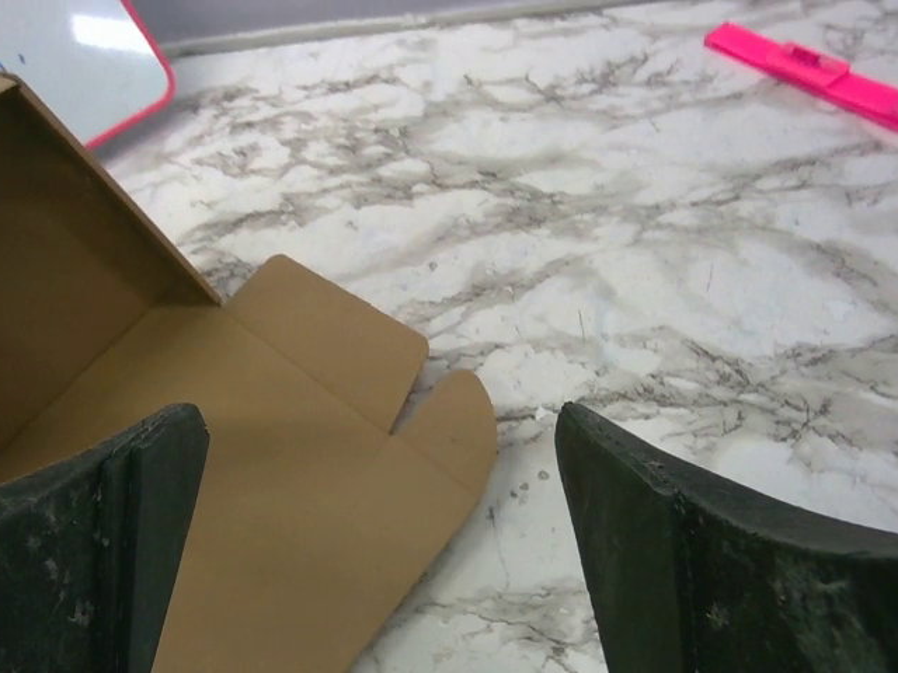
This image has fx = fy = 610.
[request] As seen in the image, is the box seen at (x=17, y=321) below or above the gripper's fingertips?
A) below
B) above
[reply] B) above
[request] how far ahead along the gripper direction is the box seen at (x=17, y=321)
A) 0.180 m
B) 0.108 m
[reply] A) 0.180 m
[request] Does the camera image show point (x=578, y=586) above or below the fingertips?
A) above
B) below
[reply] B) below
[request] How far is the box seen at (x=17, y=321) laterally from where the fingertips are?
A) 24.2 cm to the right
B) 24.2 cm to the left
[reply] B) 24.2 cm to the left
